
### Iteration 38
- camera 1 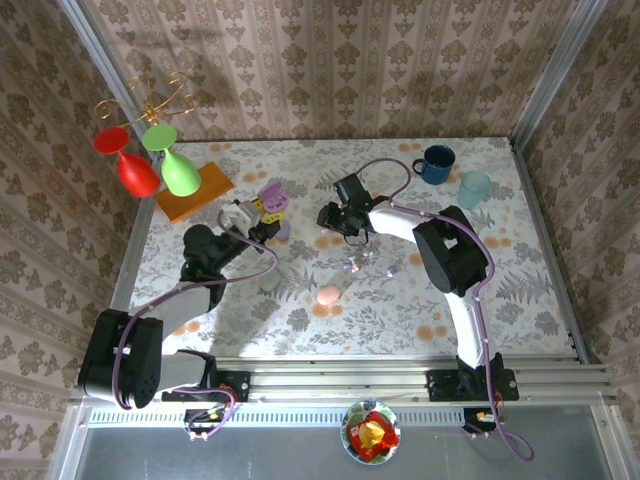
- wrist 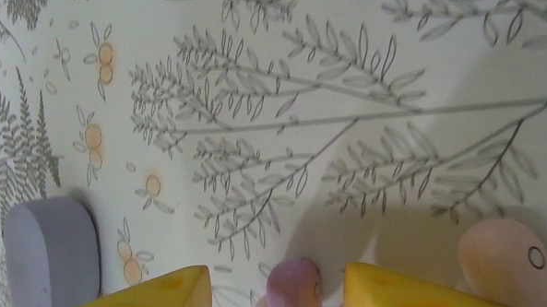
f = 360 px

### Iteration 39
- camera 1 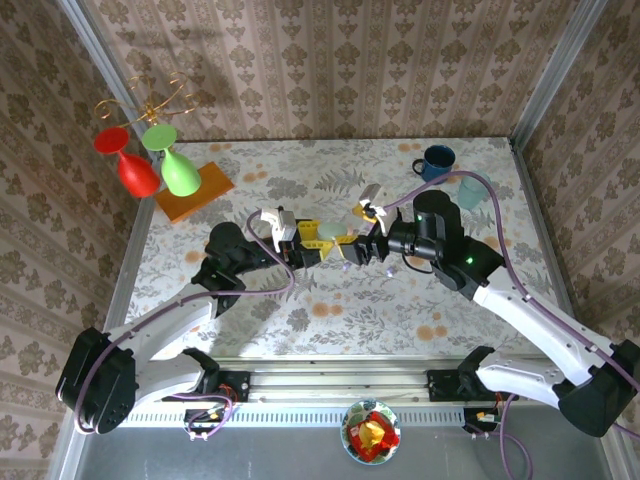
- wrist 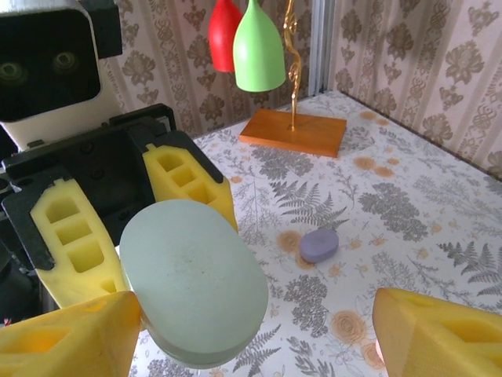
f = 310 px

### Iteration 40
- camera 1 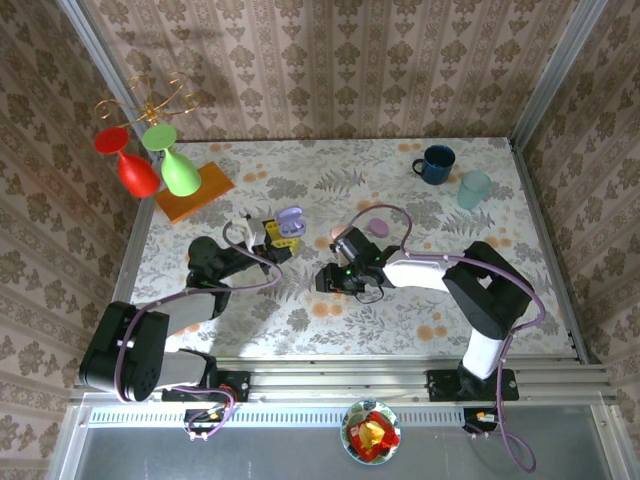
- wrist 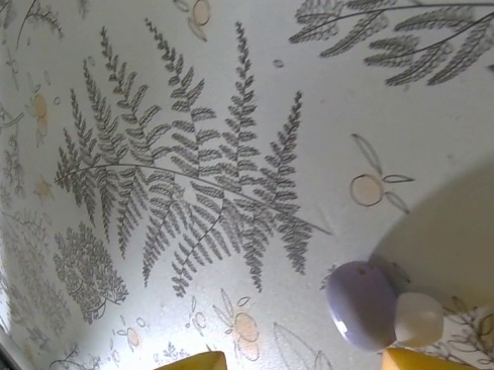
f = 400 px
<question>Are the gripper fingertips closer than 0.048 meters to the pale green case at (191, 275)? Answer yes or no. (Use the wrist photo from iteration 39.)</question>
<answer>Yes</answer>
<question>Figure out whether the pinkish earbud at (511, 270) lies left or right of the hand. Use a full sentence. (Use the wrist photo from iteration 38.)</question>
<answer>Horizontally, the pinkish earbud at (511, 270) is offset from the gripper to the right.</answer>
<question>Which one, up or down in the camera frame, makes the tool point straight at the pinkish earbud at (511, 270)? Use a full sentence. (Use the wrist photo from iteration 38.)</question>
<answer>To face the pinkish earbud at (511, 270) head-on, the arm should shift in its camera frame up.</answer>
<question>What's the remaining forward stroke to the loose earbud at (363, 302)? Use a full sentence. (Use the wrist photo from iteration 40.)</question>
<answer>Only counting the approach direction, the loose earbud at (363, 302) is forward of the fingertip plane by 0.008 meters.</answer>
